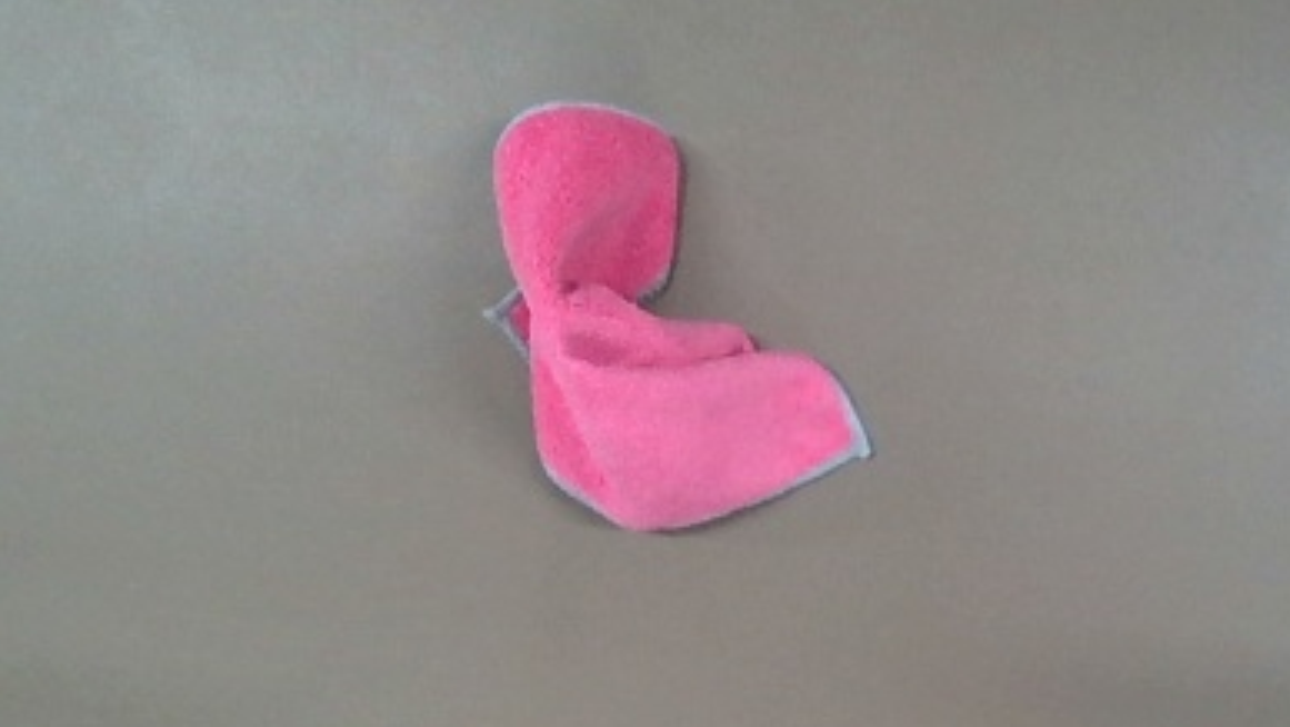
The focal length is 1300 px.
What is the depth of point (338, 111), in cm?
52.9
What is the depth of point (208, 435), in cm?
54.8
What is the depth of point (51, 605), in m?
0.558
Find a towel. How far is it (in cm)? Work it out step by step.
Pixel: (668, 421)
Endpoints: (534, 108), (735, 511)
Span in pixels = sqrt((735 - 534)^2 + (511 - 108)^2) = 450 px
Actual span ≈ 17.6 cm
Depth = focal length * actual span / span in pixels = 1300 * 17.6 / 450 = 50.8 cm
